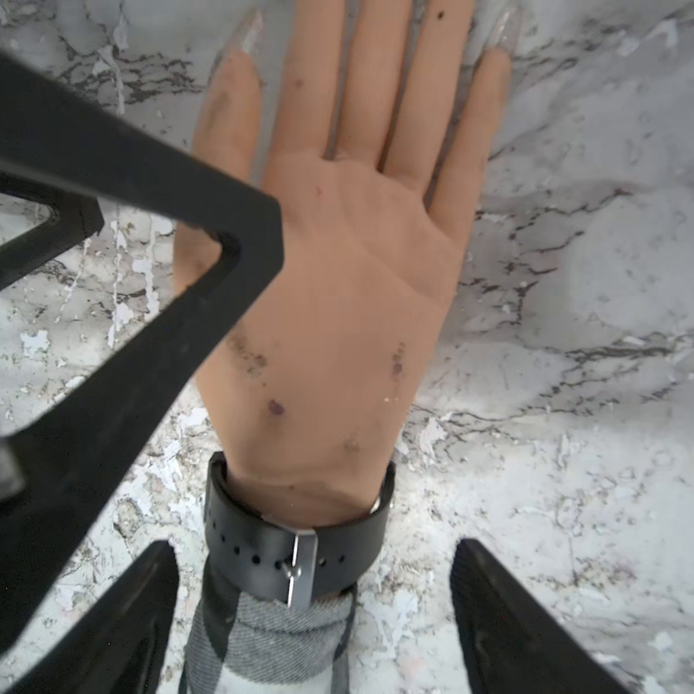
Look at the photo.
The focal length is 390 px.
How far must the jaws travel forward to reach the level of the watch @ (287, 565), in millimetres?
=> The watch @ (287, 565) is 10 millimetres ahead.
